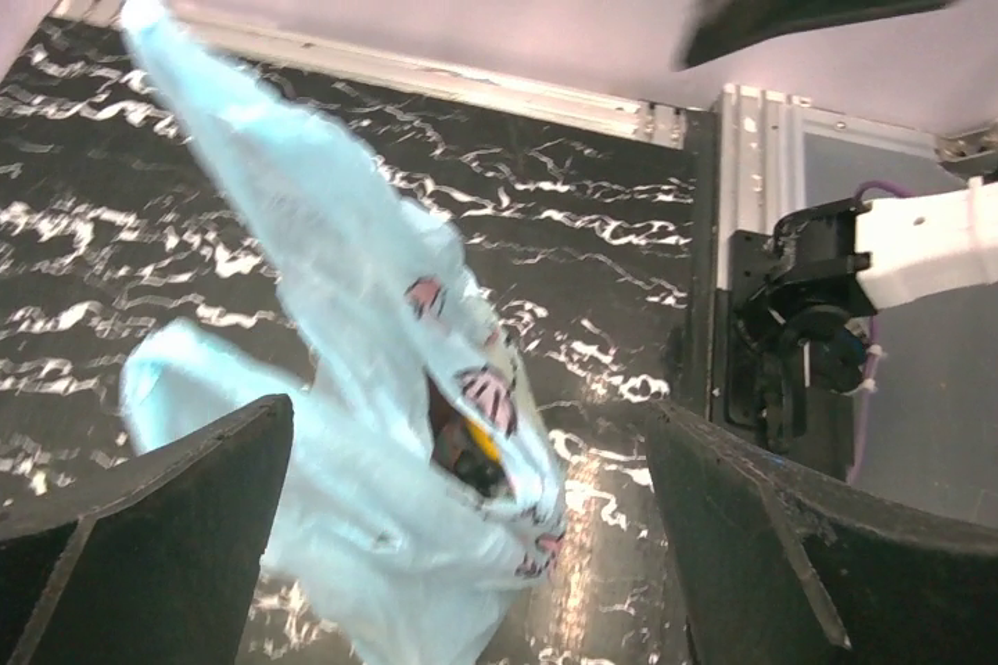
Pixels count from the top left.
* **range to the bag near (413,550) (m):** 0.283
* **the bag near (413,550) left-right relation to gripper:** left
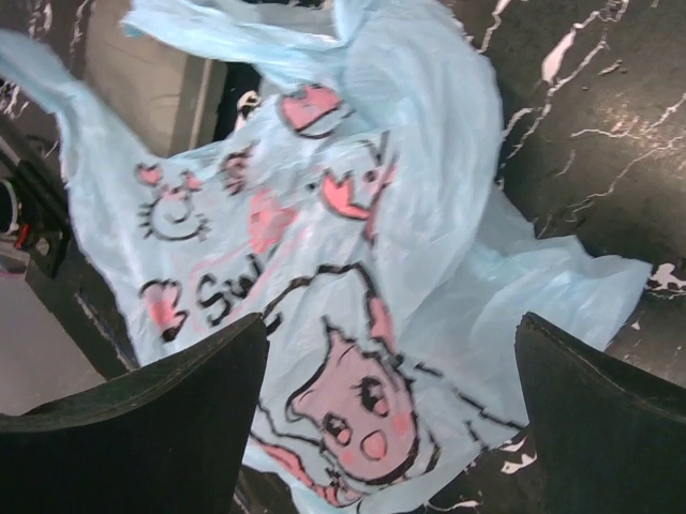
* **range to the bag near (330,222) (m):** 0.227
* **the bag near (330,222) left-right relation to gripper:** left
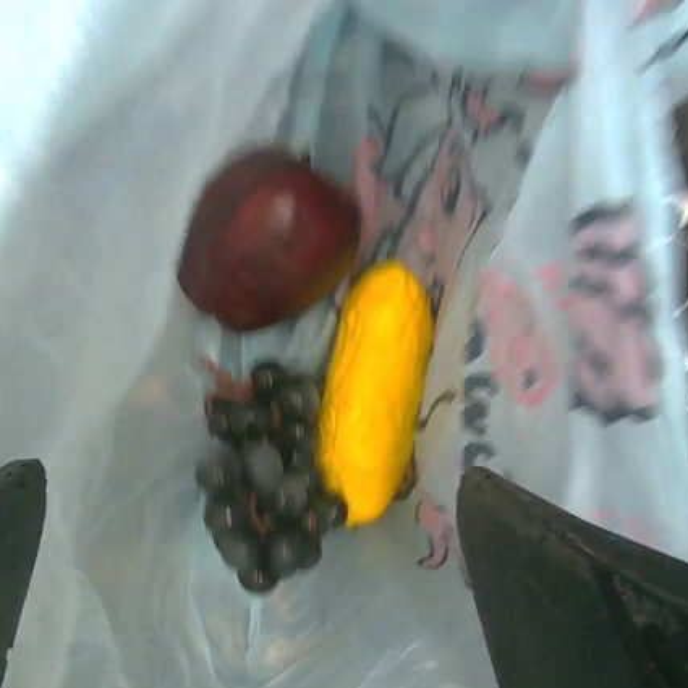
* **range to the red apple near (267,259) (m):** 0.287
